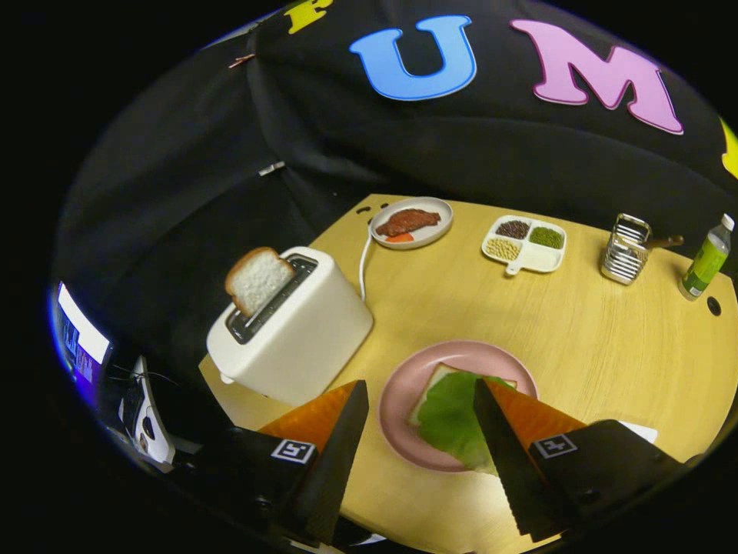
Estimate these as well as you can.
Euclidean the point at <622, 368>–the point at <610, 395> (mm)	50
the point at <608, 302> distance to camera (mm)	268
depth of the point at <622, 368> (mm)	189
